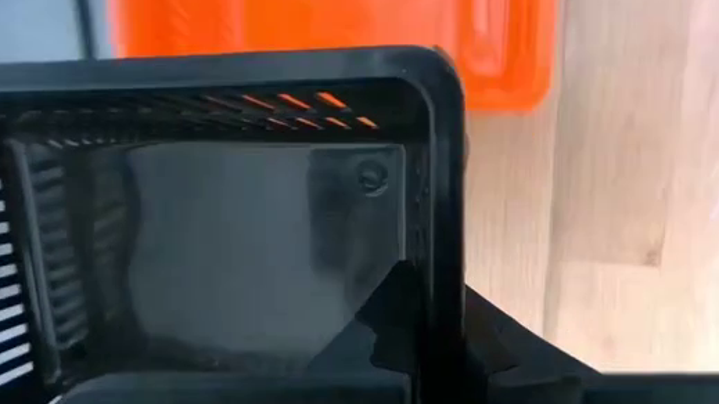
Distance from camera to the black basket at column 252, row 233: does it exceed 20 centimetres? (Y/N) N
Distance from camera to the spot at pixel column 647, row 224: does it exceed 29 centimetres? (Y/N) N
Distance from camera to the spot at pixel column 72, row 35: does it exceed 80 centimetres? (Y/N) N
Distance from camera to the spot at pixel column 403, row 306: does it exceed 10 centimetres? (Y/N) N
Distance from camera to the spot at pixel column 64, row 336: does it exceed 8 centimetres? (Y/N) Y
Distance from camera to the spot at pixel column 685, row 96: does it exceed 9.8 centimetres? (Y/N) Y
